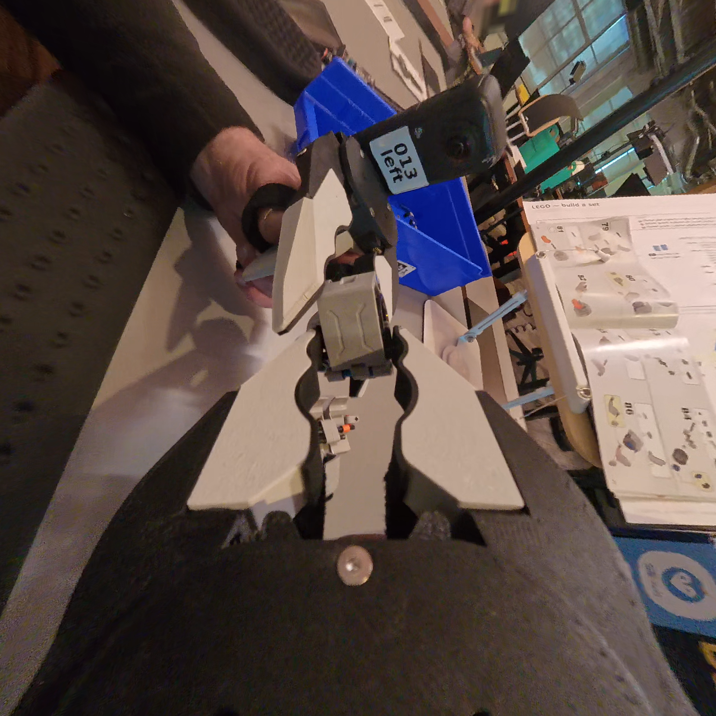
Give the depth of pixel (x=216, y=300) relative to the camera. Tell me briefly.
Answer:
Somewhere near 268mm.
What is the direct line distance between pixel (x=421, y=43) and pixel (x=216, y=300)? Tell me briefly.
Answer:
That's roughly 1641mm.
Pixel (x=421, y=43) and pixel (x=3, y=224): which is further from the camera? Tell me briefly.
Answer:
Pixel (x=421, y=43) is more distant.
